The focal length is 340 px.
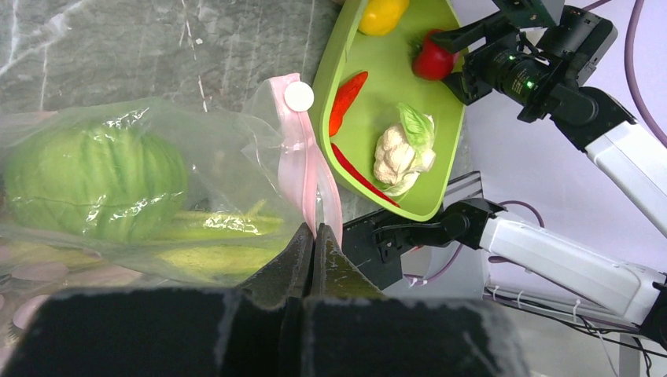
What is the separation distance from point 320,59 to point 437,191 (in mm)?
271

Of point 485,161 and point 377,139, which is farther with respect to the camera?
point 485,161

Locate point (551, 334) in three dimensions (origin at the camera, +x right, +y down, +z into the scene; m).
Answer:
(0.503, 0.330, 0.771)

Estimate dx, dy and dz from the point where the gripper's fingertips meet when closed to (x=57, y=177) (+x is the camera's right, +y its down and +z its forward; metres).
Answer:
(-0.194, -0.027, 0.095)

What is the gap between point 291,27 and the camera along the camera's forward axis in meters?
0.448

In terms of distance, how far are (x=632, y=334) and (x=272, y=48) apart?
81.4 centimetres

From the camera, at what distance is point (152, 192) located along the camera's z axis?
0.922 feet

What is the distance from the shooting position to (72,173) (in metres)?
0.247

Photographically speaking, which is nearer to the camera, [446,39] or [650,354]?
[446,39]

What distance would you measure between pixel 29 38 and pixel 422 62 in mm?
509

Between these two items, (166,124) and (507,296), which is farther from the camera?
(507,296)

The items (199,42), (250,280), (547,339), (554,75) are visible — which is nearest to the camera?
(250,280)

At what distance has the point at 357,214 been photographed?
53.0 centimetres

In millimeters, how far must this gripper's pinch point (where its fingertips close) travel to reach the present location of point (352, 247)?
376

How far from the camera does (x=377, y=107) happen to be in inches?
21.52

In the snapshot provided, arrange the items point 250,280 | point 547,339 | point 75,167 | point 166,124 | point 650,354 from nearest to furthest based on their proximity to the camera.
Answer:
1. point 250,280
2. point 75,167
3. point 166,124
4. point 650,354
5. point 547,339

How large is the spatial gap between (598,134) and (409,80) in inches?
12.13

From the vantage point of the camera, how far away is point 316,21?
47.7cm

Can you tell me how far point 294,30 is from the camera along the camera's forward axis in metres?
0.452

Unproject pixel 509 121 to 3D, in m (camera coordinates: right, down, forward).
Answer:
(0.378, -0.149, 0.722)

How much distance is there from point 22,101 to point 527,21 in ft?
1.595

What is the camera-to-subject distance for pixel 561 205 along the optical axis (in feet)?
2.263

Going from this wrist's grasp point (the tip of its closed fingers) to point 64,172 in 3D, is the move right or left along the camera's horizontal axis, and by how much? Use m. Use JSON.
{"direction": "left", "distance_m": 0.190}

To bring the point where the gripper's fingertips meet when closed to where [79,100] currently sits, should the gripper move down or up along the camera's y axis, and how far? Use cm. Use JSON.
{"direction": "up", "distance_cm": 9.7}

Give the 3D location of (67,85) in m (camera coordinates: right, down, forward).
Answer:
(-0.231, -0.092, 0.292)

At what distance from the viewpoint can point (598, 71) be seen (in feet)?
1.956

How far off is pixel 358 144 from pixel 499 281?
56.6 centimetres
